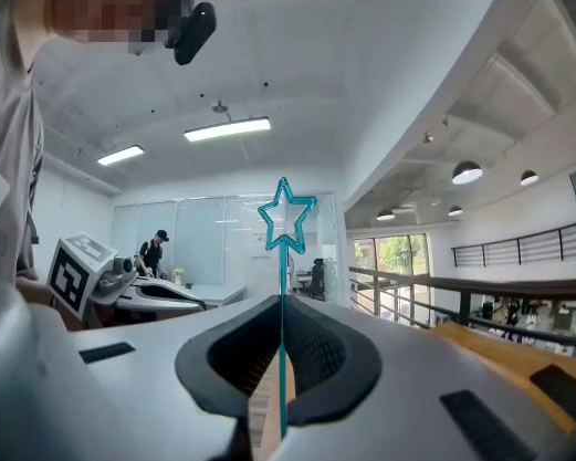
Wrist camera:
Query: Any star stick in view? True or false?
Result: True
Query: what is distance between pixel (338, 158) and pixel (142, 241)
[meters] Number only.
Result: 4.37
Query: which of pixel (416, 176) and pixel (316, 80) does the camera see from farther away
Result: pixel (416, 176)
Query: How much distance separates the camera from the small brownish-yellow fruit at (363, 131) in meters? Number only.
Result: No small brownish-yellow fruit in this image
